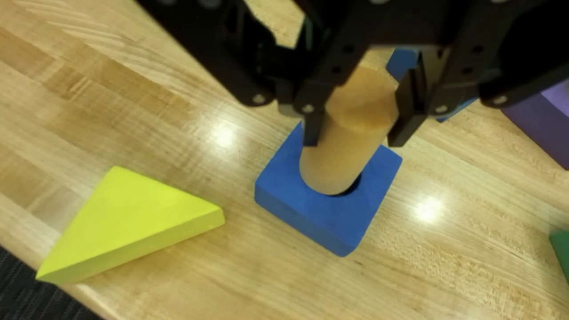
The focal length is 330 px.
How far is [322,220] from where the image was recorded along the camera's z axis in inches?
7.91

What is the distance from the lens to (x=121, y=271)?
8.27 inches

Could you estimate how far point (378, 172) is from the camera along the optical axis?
8.58 inches

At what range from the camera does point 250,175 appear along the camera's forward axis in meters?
0.25

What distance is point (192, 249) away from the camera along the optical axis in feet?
0.73

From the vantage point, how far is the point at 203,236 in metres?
0.23

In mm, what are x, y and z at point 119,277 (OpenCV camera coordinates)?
(-106, 74, 209)

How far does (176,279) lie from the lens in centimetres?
21.1

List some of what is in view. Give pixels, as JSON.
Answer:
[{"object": "yellow triangle block", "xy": [133, 218]}, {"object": "cylinder block", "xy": [340, 156]}]

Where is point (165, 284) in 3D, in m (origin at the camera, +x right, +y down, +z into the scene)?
(-0.078, 0.079, 0.210)

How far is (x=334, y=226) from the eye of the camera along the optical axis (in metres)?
0.20
